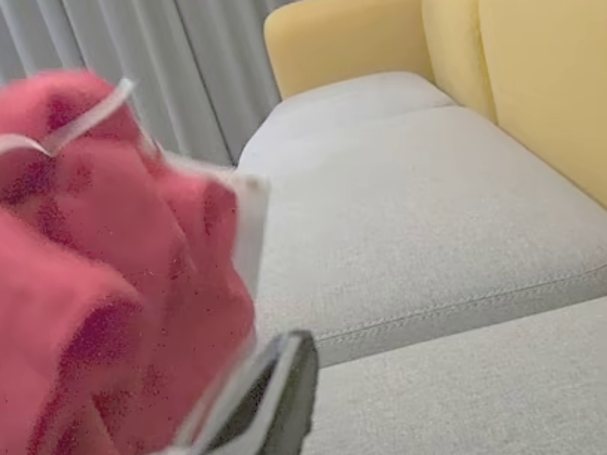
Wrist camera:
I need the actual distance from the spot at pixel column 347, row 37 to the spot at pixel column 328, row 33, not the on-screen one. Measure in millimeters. I get 73 mm.
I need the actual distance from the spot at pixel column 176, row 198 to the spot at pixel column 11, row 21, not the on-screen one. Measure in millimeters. I get 3822 mm.
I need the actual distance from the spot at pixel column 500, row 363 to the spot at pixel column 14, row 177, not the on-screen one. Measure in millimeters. I get 277 mm.
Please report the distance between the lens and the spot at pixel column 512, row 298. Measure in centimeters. 61.5 cm or so.
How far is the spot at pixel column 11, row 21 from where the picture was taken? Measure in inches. I'd say 147.8 in.
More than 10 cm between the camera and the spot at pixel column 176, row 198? yes
